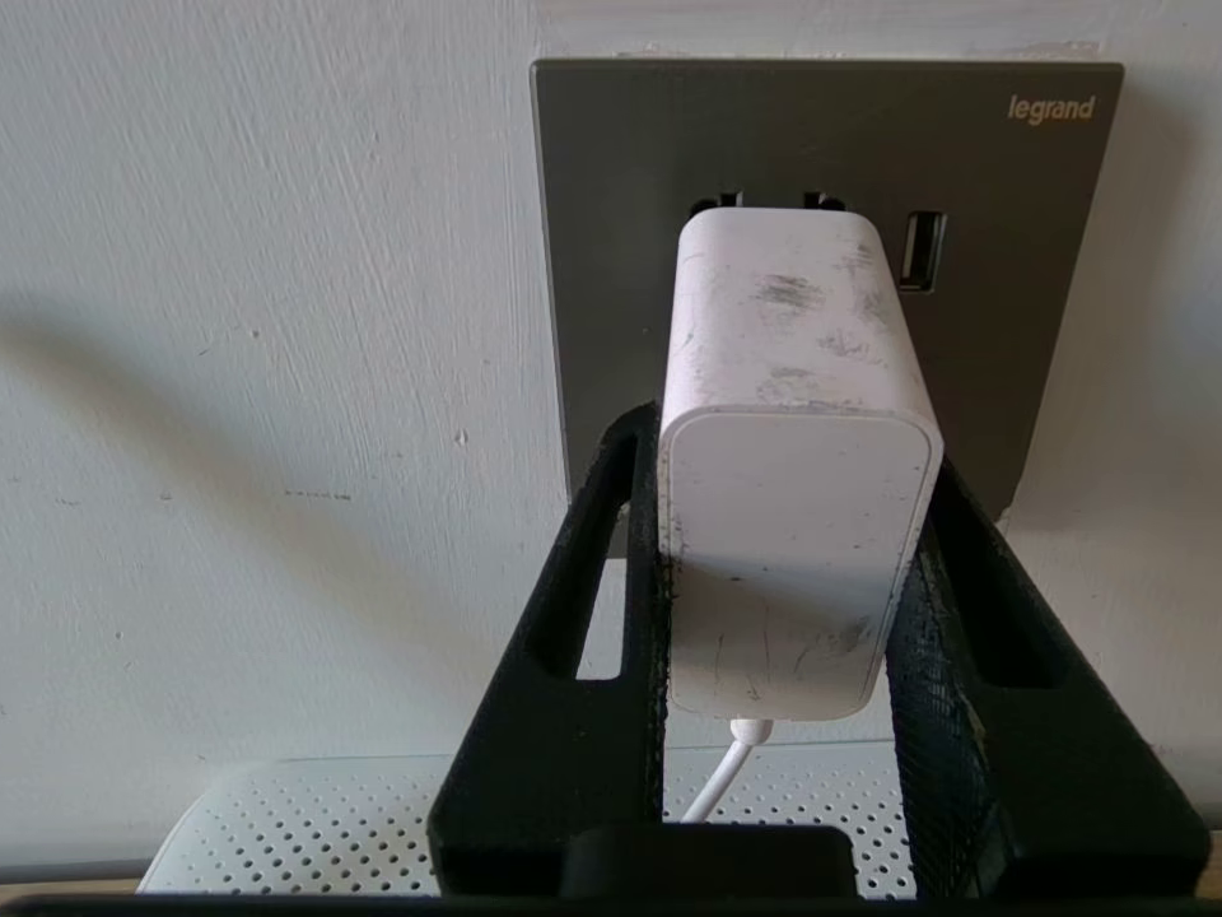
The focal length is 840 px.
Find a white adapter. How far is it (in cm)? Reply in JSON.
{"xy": [798, 424], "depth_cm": 9.0}
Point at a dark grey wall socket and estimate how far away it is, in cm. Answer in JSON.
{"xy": [951, 148], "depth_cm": 12.8}
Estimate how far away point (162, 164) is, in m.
0.135
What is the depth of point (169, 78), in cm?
12.9
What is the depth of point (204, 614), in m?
0.181
